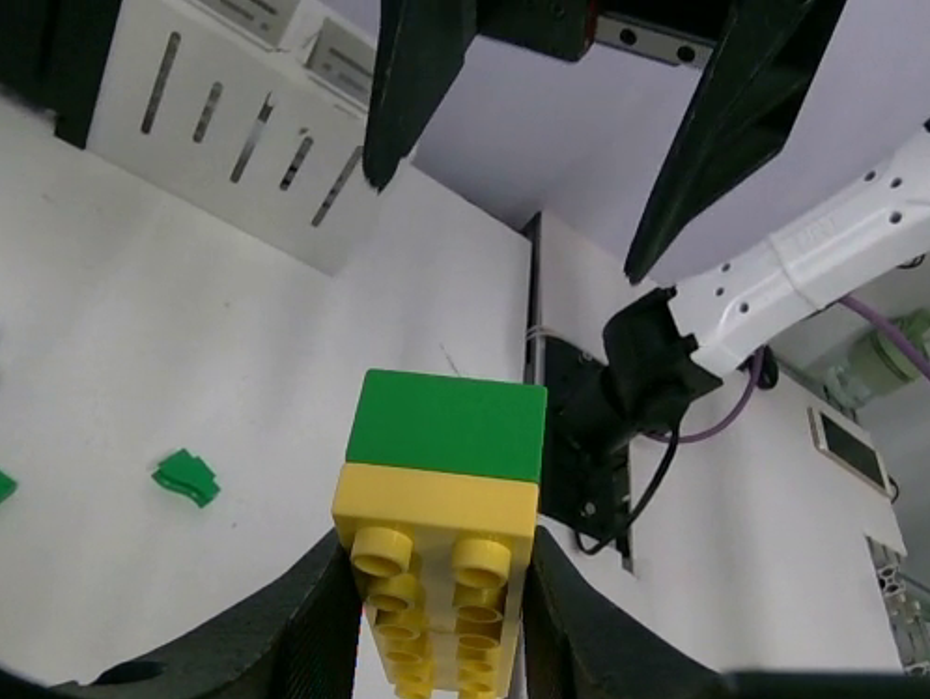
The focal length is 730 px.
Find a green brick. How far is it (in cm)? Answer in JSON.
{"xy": [447, 423], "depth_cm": 12.1}
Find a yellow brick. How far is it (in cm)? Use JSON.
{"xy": [436, 591], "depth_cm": 13.1}
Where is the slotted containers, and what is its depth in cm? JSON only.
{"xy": [230, 109], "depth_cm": 46.4}
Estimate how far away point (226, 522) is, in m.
0.42
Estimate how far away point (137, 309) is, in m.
0.46
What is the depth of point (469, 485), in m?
0.11
